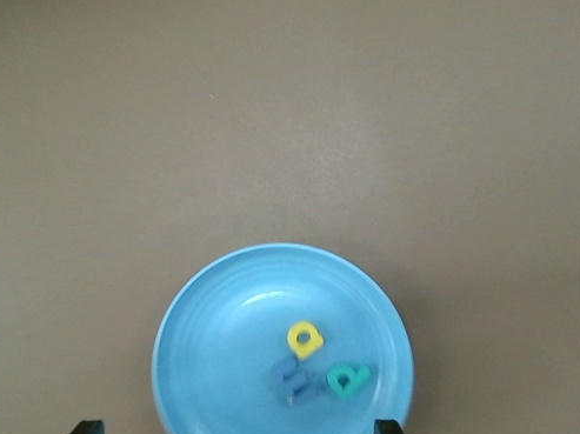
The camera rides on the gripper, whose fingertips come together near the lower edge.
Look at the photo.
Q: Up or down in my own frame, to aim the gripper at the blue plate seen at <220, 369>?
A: Down.
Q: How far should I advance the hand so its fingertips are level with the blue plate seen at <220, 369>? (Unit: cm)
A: 20.1 centimetres.
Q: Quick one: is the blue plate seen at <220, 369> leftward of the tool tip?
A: Yes.
